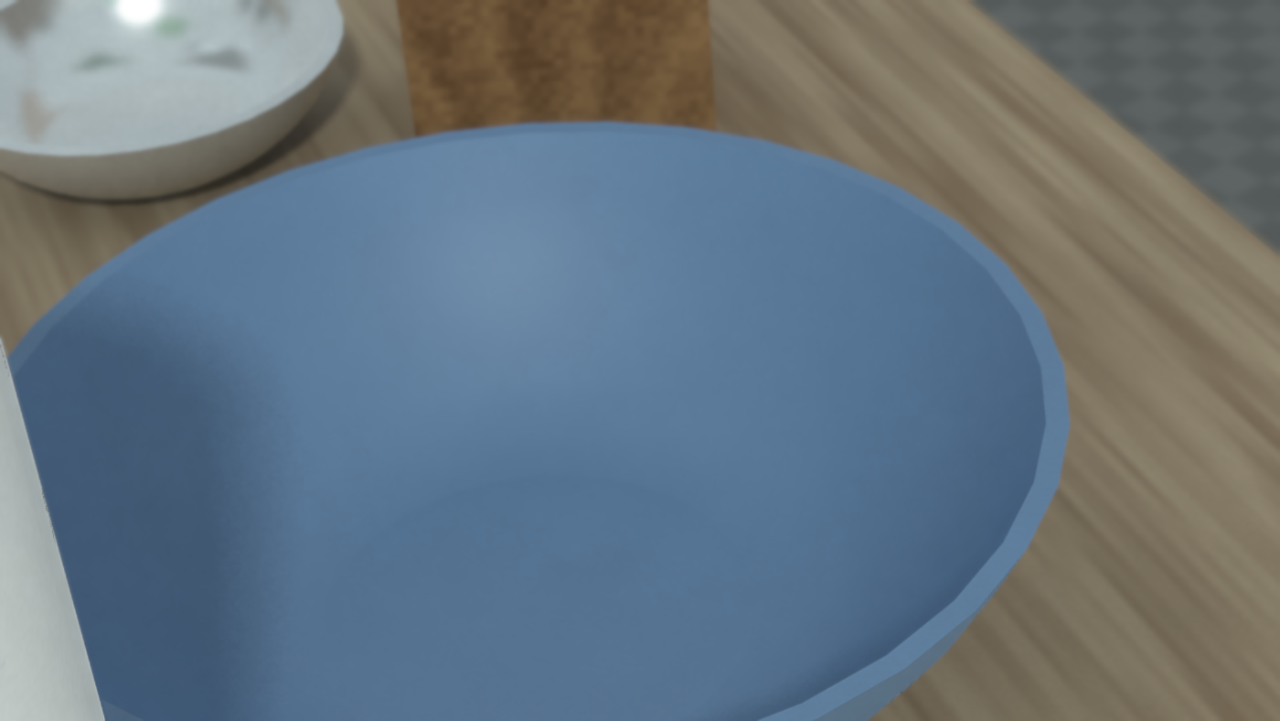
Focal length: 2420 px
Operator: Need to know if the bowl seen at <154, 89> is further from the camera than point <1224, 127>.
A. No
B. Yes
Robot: A.
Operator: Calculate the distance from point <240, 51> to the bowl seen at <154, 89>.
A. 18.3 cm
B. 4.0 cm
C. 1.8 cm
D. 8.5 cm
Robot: C.
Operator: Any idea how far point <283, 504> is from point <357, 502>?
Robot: 1.1 cm
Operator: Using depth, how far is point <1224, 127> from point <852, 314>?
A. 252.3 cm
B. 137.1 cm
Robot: B.
